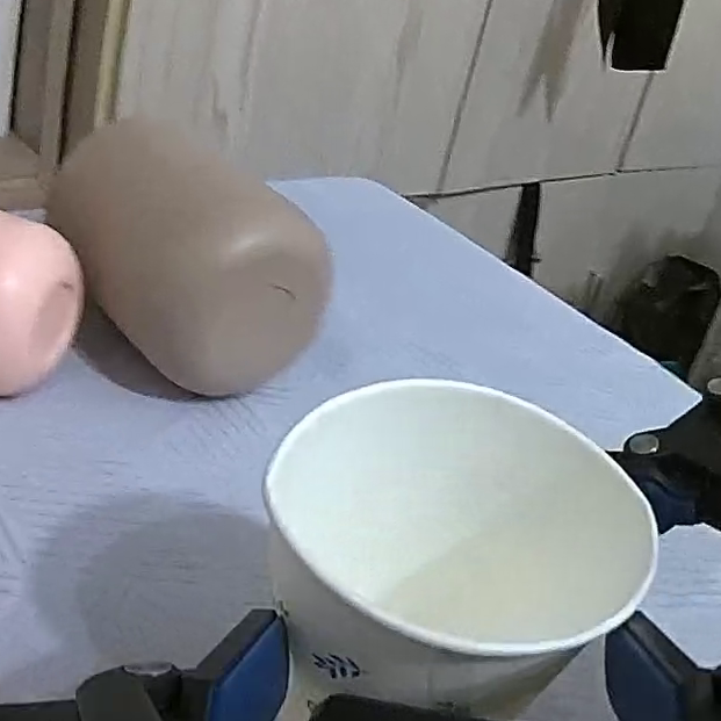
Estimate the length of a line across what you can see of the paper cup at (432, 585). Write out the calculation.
True size ≈ 6.4 cm
Endpoints: (293, 430), (533, 698)
Size in the image = √((533 - 293)² + (698 - 430)²) = 360 px
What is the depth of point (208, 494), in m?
0.27
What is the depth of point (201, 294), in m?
0.27
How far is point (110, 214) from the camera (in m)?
0.29
